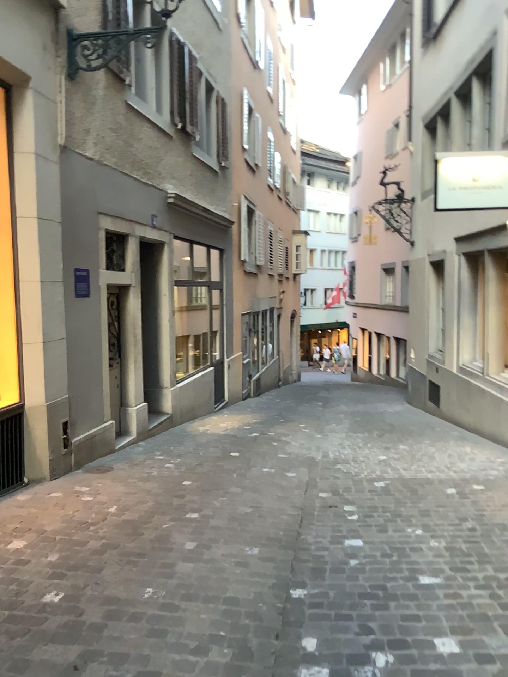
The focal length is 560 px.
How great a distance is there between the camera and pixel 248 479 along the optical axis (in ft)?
16.4

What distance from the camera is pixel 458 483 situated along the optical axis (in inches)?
187

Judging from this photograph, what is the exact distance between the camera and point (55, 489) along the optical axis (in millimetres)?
4496

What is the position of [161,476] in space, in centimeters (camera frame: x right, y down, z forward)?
(-81, 128, 495)

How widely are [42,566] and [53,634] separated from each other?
0.73m

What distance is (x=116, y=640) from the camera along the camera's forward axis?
2.38 m

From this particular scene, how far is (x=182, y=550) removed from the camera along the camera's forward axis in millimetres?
3342

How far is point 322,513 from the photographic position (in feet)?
13.5

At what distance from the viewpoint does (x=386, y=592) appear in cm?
286

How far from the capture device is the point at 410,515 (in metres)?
4.00

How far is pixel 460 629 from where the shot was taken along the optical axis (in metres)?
2.50

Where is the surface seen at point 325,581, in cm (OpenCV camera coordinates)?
(39, 134, 299)

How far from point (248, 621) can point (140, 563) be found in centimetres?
84

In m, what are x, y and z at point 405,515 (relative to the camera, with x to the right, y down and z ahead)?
(1.09, 1.32, 4.00)
